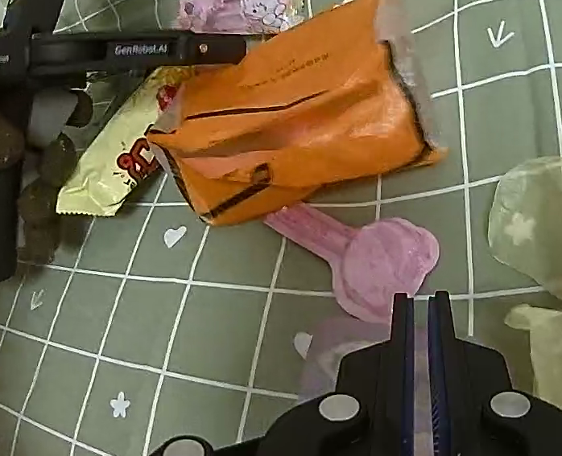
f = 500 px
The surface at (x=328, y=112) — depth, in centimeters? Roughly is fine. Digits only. 22
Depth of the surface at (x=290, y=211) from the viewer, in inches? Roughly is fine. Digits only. 10
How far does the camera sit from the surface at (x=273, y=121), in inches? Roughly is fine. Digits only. 9
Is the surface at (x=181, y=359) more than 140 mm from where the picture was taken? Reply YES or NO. YES
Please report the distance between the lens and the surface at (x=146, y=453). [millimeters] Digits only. 228
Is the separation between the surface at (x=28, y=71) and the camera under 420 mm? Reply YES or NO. YES
